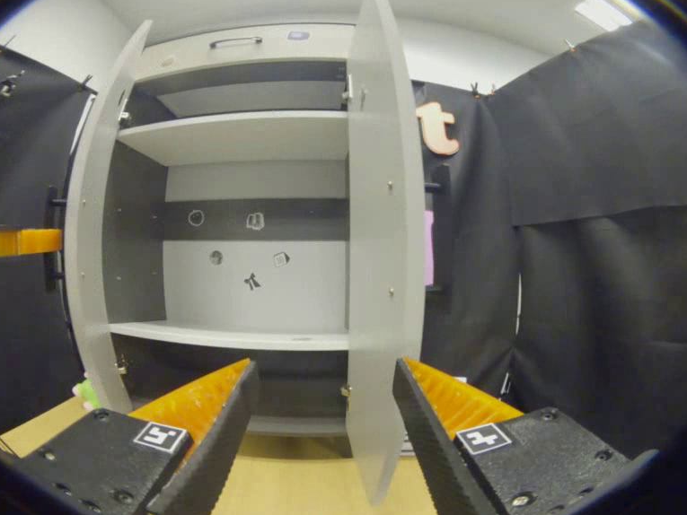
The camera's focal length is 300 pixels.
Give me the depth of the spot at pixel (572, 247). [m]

0.806 meters from the camera.

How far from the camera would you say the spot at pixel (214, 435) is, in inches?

Looks like 3.0 inches.

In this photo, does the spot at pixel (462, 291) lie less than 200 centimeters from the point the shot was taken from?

Yes

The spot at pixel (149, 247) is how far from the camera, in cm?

That's 61.8 centimeters.

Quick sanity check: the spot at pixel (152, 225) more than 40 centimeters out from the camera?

Yes

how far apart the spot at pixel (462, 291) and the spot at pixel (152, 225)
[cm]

It's about 109.5 centimeters.

